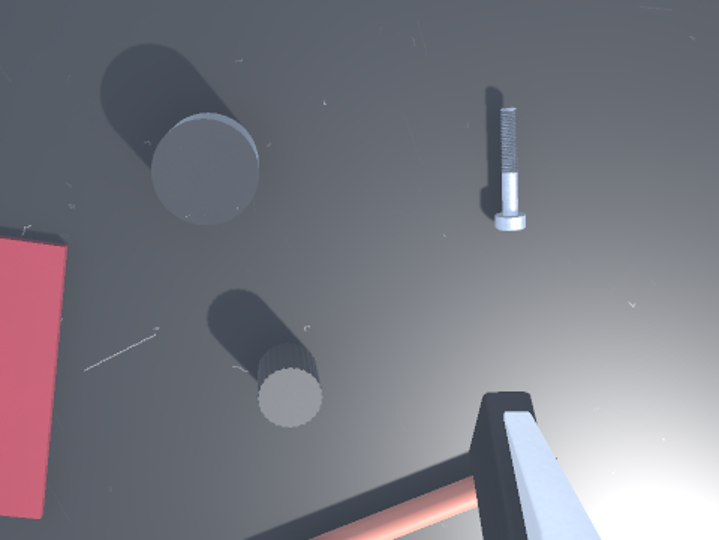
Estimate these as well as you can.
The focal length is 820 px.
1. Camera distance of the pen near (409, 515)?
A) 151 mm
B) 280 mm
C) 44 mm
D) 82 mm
B
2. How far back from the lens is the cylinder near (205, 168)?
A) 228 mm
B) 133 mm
A
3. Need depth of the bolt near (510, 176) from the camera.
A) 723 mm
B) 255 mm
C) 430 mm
B
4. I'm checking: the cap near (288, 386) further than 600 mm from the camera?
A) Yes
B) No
B
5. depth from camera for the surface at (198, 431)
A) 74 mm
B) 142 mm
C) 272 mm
C
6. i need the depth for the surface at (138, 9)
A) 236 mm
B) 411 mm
A
